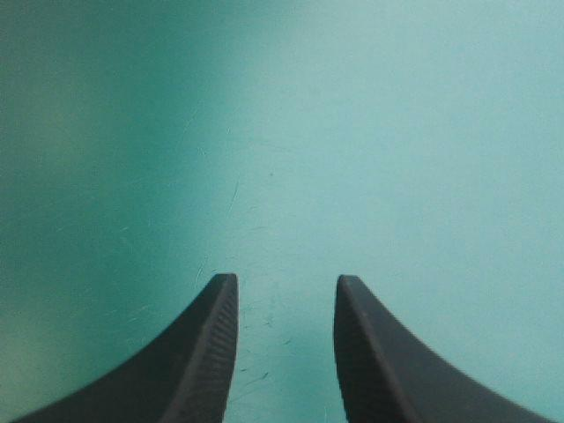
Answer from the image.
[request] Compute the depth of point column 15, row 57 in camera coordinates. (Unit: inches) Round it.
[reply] 19 inches
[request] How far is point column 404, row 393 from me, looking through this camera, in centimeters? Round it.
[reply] 7 centimeters
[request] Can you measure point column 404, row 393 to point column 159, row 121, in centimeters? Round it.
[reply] 42 centimeters
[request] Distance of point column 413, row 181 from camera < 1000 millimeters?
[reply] Yes
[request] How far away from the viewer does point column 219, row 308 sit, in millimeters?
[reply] 96 millimeters
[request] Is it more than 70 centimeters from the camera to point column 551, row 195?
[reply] No
